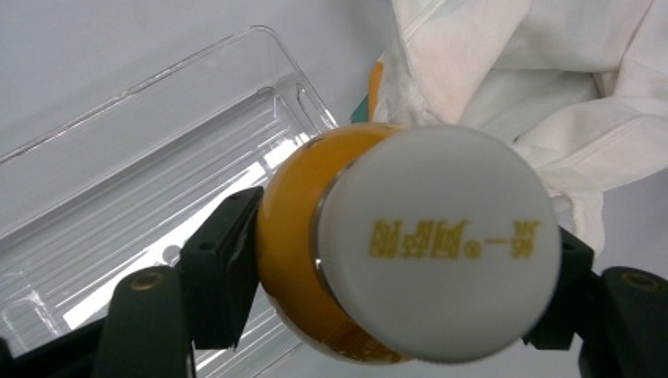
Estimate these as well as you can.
Q: How far should the jaws open to grab the white cap at column 438, row 251?
A: ~3.5 centimeters
